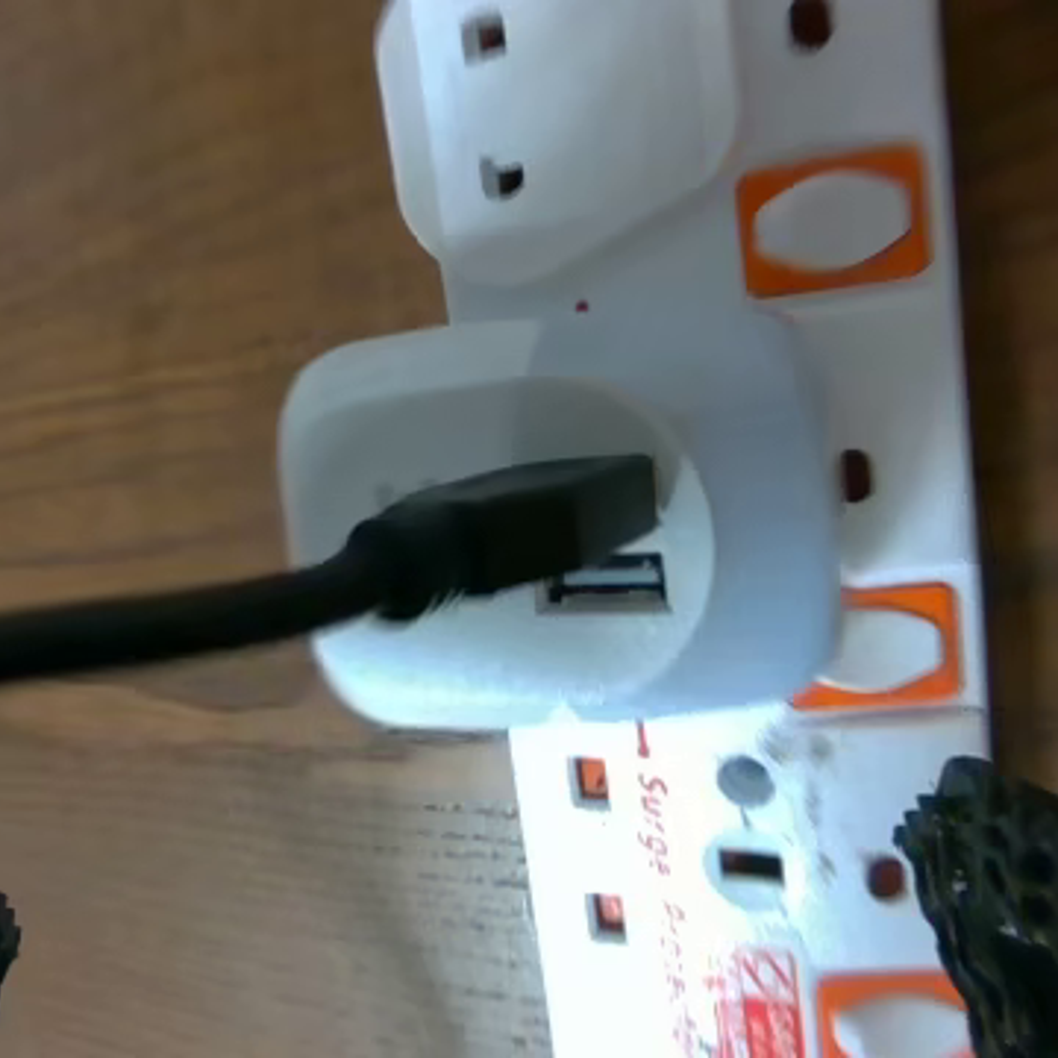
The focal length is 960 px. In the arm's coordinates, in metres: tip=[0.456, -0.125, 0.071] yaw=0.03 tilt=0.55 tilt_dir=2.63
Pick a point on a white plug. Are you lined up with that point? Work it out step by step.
White plug: pixel (556, 98)
Going straight down, the gripper lands at: (581, 708)
Gap right in the picture ≈ -0.003 m
Gap up in the picture ≈ 0.085 m
Picture right, in the arm's axes = (cos(yaw), sin(yaw)) = (cos(0.03), sin(0.03)) = (1.000, 0.030)
Picture up, in the arm's axes = (-sin(yaw), cos(yaw)) = (-0.030, 1.000)
Move = gap right · picture right + gap up · picture up = -0.003 · (1.000, 0.030) + 0.085 · (-0.030, 1.000) = (-0.006, 0.085) m
New position = tip + move = (0.456, -0.125) + (-0.006, 0.085) = (0.450, -0.040) m
Distance to move = √((-0.006)² + 0.085²) = 0.085 m
Lined up (within 0.02 m)? 0.085 ≥ 0.02, so no
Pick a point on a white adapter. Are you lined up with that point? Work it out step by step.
White adapter: pixel (683, 630)
Going straight down, the gripper lands at: (581, 708)
Gap right in the picture ≈ 0.022 m
Gap up in the picture ≈ 0.023 m
Picture right, in the arm's axes = (cos(yaw), sin(yaw)) = (cos(0.03), sin(0.03)) = (1.000, 0.030)
Picture up, in the arm's axes = (-sin(yaw), cos(yaw)) = (-0.030, 1.000)
Move = gap right · picture right + gap up · picture up = 0.022 · (1.000, 0.030) + 0.023 · (-0.030, 1.000) = (0.021, 0.024) m
New position = tip + move = (0.456, -0.125) + (0.021, 0.024) = (0.477, -0.101) m
Distance to move = √(0.021² + 0.024²) = 0.032 m
Lined up (within 0.02 m)? 0.032 ≥ 0.02, so no
